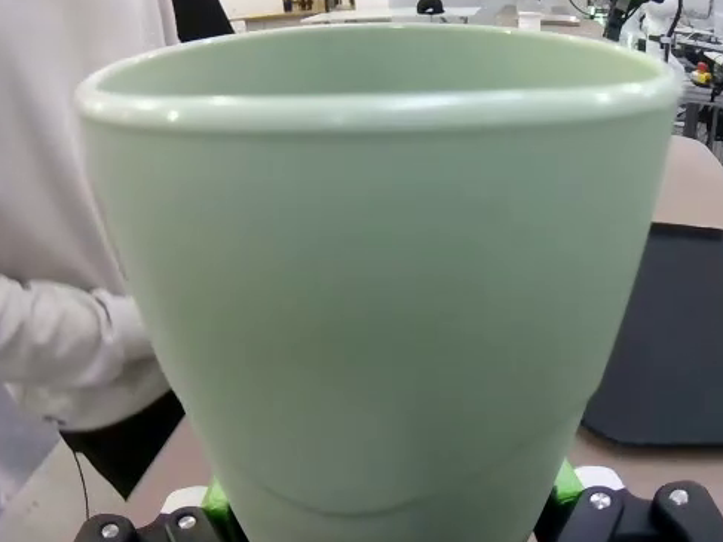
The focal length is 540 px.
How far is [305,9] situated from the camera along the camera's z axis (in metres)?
4.117

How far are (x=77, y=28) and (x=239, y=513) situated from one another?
520 mm

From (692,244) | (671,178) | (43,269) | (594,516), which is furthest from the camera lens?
(671,178)

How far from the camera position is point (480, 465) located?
6.8 centimetres

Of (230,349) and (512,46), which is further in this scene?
(512,46)

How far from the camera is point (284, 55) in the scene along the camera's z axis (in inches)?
3.90

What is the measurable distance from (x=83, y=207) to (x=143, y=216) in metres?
0.483

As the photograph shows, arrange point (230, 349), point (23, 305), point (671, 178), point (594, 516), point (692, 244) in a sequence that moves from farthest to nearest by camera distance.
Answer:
point (671, 178), point (692, 244), point (23, 305), point (594, 516), point (230, 349)

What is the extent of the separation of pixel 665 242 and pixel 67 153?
2.123 feet

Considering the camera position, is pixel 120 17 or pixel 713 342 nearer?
pixel 713 342

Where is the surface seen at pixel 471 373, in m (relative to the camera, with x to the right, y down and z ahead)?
(0.012, 0.011, 0.057)

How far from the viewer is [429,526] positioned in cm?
7.5

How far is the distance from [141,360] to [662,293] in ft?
1.749

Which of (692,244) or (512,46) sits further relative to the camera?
(692,244)

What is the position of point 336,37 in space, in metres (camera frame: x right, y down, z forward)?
(-0.005, -0.047, 0.102)

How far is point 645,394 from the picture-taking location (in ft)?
1.247

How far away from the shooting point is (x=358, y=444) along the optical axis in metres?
0.063

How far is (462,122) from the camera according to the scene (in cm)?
4.3

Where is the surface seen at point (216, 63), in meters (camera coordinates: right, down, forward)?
(-0.027, -0.037, 0.090)

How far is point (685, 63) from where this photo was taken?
78.55 inches

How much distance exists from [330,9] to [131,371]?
4111 millimetres

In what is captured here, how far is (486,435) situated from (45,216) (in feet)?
1.616

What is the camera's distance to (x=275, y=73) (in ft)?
0.324
